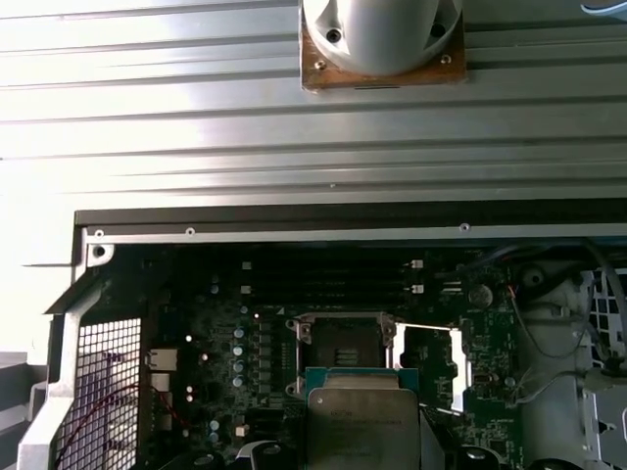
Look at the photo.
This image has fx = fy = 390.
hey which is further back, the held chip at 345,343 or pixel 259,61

Pixel 259,61, it's more distant.

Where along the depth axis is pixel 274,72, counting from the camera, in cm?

39.1cm or so.

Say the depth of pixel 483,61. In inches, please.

The camera is 14.8in from pixel 483,61.

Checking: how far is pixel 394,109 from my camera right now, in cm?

Approximately 37.6cm.

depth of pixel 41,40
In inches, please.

The camera is 16.3in from pixel 41,40.

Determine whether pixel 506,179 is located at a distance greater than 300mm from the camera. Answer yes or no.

yes

